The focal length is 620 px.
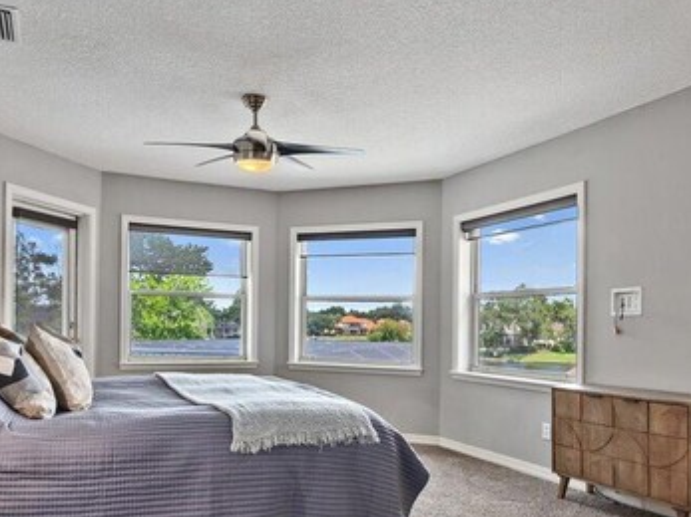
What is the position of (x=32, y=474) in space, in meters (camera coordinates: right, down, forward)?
(-1.09, 0.75, 2.02)

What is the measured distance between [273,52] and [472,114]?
1.50 metres

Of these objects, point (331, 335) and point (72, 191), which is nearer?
point (72, 191)

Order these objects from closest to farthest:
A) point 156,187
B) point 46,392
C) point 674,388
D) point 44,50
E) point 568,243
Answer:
1. point 46,392
2. point 44,50
3. point 674,388
4. point 568,243
5. point 156,187

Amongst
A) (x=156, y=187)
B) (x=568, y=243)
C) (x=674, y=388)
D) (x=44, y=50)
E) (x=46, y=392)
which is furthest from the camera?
(x=156, y=187)

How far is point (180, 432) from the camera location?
2308 mm

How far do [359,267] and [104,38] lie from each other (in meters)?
3.49

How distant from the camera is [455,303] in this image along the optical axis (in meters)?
5.52

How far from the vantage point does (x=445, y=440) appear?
5.51 metres

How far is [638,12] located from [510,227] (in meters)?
2.40

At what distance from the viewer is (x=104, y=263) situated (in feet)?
17.4

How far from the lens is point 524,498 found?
12.8 feet

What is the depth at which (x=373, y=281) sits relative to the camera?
598cm

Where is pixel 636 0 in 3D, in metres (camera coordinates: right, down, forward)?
(1.20, -1.06, 2.78)

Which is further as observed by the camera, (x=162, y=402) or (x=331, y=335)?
(x=331, y=335)

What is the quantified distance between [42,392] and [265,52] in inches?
76.1

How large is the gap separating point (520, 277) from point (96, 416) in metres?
3.60

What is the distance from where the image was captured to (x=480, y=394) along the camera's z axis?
203 inches

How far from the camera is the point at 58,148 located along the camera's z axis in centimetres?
469

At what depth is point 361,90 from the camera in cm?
369

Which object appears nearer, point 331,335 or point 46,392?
point 46,392

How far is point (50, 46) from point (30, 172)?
1840 mm

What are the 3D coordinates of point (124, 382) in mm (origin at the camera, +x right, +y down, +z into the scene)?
(-1336, 752, 3596)
